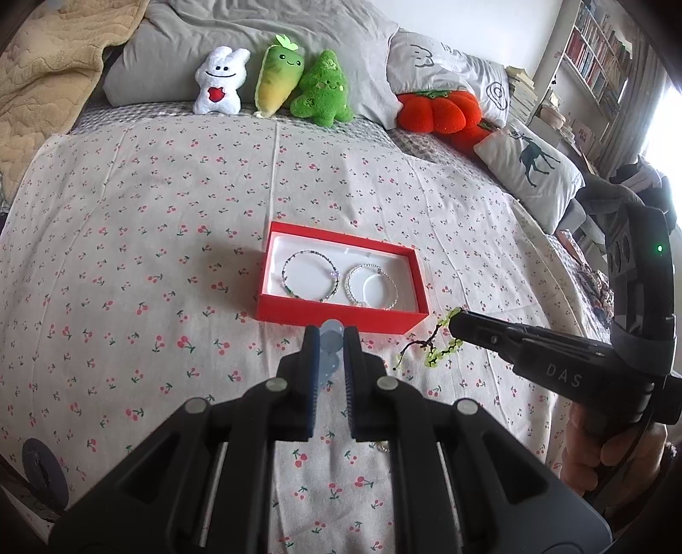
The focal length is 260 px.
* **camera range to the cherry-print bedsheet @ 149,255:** 26 cm
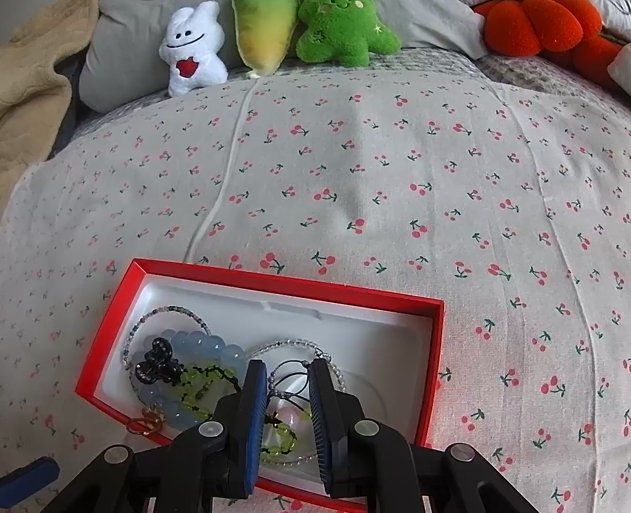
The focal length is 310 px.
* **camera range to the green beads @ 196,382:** 13 cm
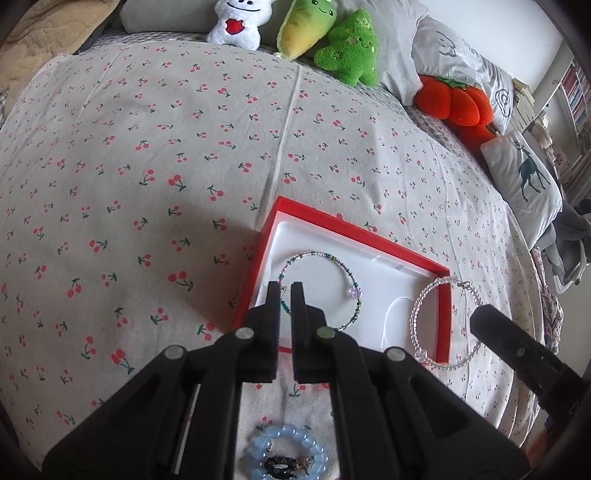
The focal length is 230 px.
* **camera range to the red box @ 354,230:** 16 cm
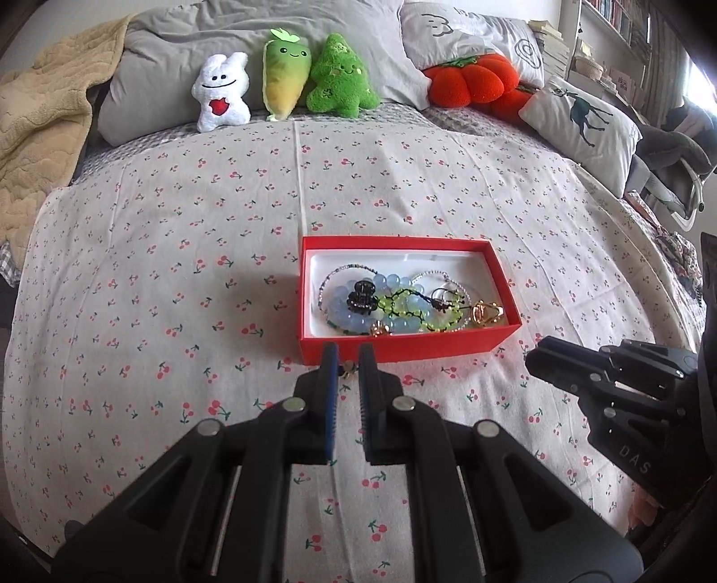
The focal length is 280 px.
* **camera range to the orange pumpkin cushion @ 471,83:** 56 cm
